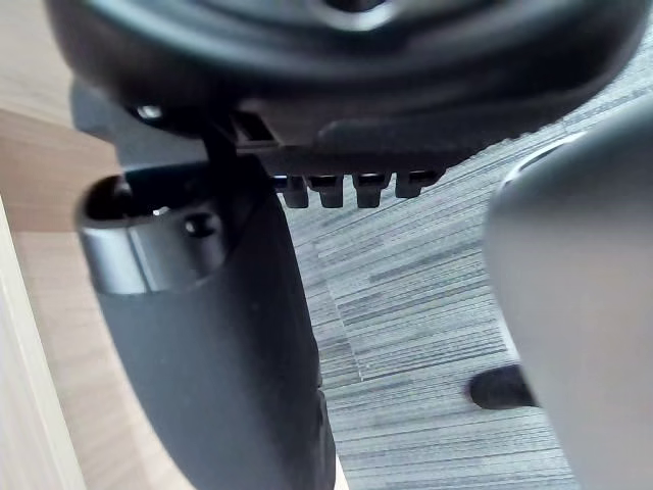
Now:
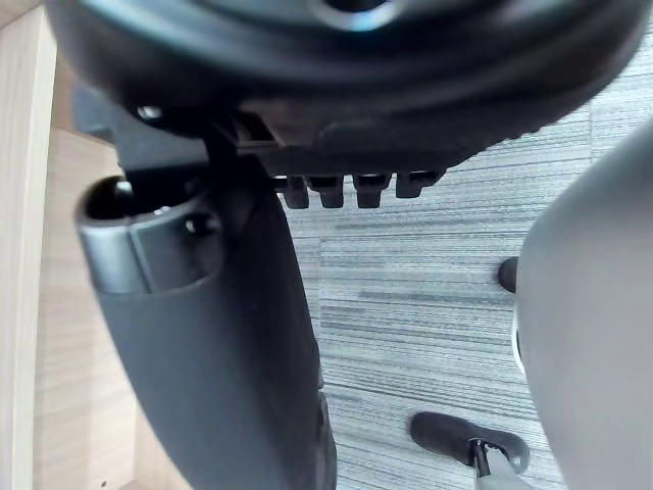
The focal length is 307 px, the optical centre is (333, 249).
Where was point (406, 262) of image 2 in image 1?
[403, 232]
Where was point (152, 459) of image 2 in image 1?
out of view
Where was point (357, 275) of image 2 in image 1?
[361, 262]
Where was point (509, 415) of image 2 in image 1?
hidden
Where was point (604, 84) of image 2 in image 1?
on the gripper
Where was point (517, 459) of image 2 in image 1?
hidden
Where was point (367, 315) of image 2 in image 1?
[386, 297]
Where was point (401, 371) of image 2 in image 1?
[438, 337]
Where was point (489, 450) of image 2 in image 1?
hidden
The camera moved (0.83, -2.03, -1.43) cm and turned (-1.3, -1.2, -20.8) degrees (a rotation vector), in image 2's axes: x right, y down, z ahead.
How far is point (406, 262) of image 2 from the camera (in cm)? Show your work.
Same point in image 1: (403, 232)
Lens distortion: small
Corrected for the turn = (403, 232) rotated by (1.3, 1.2, 20.8) degrees = (412, 252)
Shift in y = 252 - 262 = -10 px
Pixels from centre = 252 - 249 = 3 px
Depth = (focal length × move down - pixels from centre × move ahead) / shift = (307 × (-2.03) - 3 × (-1.43)) / (-10) = (-623.21 - (-4.29)) / (-10) = -618.92 / (-10) = 61.9 cm
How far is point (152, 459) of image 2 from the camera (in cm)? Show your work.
Same point in image 1: out of view, so can't triangulate
Estimated depth ≈ 72.9 cm
